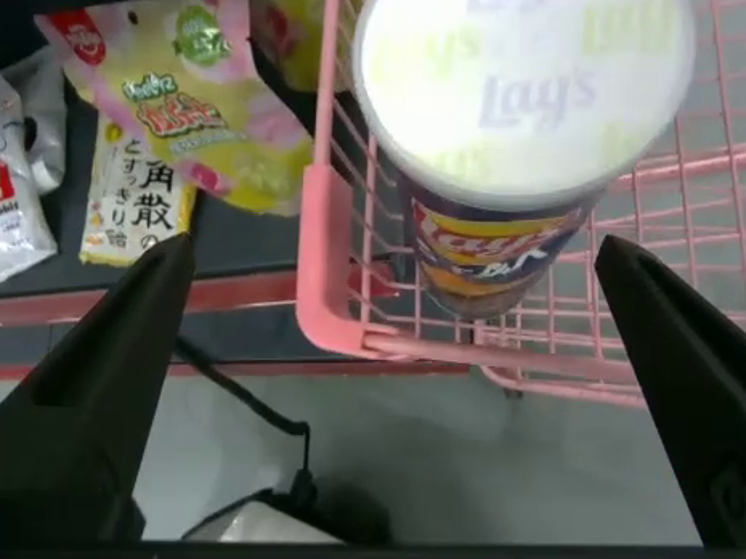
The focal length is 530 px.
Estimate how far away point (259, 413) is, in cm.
94.7
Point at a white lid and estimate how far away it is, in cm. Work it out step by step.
Location: (523, 74)
Edge pixels: (358, 95), (684, 95)
Size in the image = 684 - 358 = 326 px
True size ≈ 6.4 cm
Depth = focal length · true size / size in the image = 530 · 6.4 / 326 = 10.4 cm
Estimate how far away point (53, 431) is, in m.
0.07
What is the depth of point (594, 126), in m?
0.10
